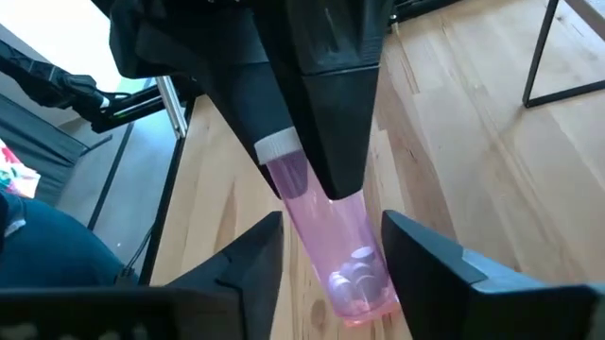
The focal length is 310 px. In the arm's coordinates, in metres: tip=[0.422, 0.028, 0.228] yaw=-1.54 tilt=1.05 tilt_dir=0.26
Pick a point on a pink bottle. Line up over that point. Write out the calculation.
Pink bottle: at (333, 226)
Going straight down, the gripper lands at: (338, 222)
Offset right in the image ≈ 0.000 m
Offset up in the image ≈ -0.005 m
Image right, in the arm's axes = (cos(yaw), sin(yaw)) = (cos(-1.54), sin(-1.54)) = (0.031, -1.000)
Image up, in the arm's axes = (-sin(yaw), cos(yaw)) = (1.000, 0.031)
Move = offset right · image right + offset up · image up = 0.000 · (0.031, -1.000) + (-0.005) · (1.000, 0.031) = (-0.005, 0.000) m
Target = tip + move = (0.422, 0.028) + (-0.005, 0.000) = (0.417, 0.028) m
Length of the move = √((-0.005)² + 0.000²) = 0.005 m
Lined up to begin with (within 0.02 m)? 0.005 < 0.02, so yes
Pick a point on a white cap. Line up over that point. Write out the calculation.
White cap: at (280, 143)
Going straight down, the gripper lands at: (338, 222)
Offset right in the image ≈ -0.007 m
Offset up in the image ≈ 0.012 m
Image right, in the arm's axes = (cos(yaw), sin(yaw)) = (cos(-1.54), sin(-1.54)) = (0.031, -1.000)
Image up, in the arm's axes = (-sin(yaw), cos(yaw)) = (1.000, 0.031)
Move = offset right · image right + offset up · image up = -0.007 · (0.031, -1.000) + 0.012 · (1.000, 0.031) = (0.012, 0.007) m
Target = tip + move = (0.422, 0.028) + (0.012, 0.007) = (0.434, 0.035) m
Length of the move = √(0.012² + 0.007²) = 0.014 m
Lined up to begin with (within 0.02 m)? 0.014 < 0.02, so yes
